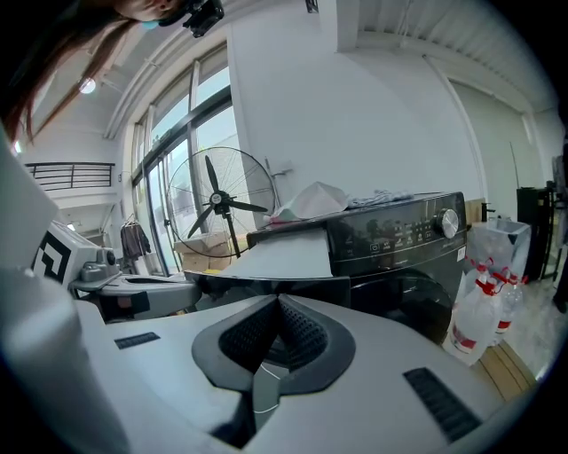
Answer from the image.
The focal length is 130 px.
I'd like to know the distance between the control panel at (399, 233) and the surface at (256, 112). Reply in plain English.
A straight line from the control panel at (399, 233) to the surface at (256, 112) would be 1.321m long.
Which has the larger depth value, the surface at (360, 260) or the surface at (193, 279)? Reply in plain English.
Comparing how far the surface at (360, 260) and the surface at (193, 279) are from the camera, the farther is the surface at (360, 260).
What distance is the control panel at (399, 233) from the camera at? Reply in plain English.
In this image, the depth of the control panel at (399, 233) is roughly 0.212m.
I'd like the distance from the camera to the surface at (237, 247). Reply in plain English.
From the lens, the surface at (237, 247) is about 0.947m away.
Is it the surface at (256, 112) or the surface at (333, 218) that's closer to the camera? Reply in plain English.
Of the surface at (256, 112) and the surface at (333, 218), the lower depth value goes to the surface at (333, 218).
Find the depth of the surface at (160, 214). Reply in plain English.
The surface at (160, 214) is at a depth of 1.878m.
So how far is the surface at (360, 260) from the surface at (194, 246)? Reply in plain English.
The distance from the surface at (360, 260) to the surface at (194, 246) is 1.279m.
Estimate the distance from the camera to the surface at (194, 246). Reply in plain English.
In this image, the depth of the surface at (194, 246) is roughly 1.089m.
